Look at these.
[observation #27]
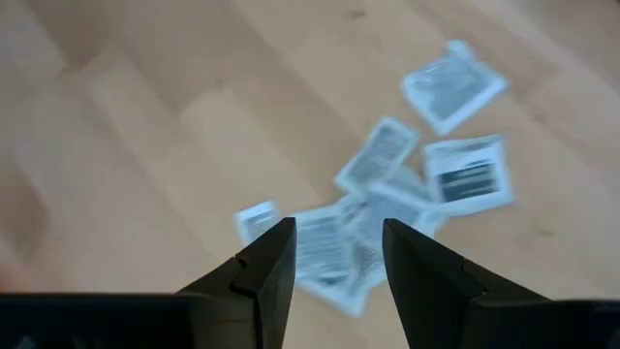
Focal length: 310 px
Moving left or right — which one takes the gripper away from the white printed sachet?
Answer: Left
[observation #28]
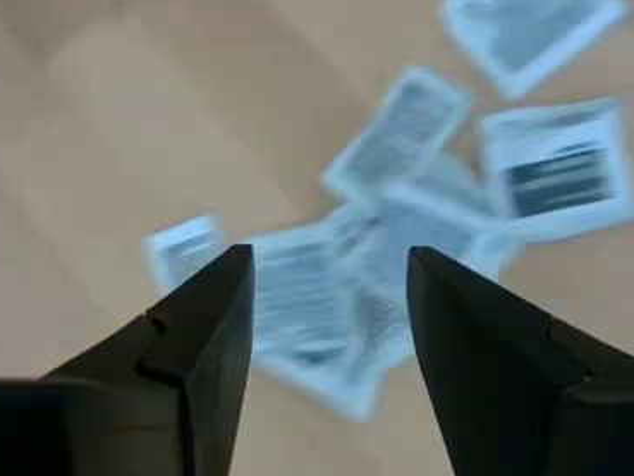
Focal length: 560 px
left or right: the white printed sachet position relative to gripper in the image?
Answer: Right
